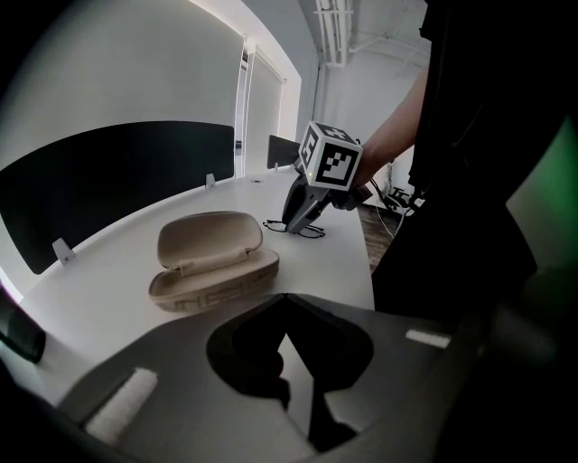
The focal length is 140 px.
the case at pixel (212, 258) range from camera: 0.18 m.
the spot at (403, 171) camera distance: 2.26 m.
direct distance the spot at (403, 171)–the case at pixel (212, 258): 3.52 m.
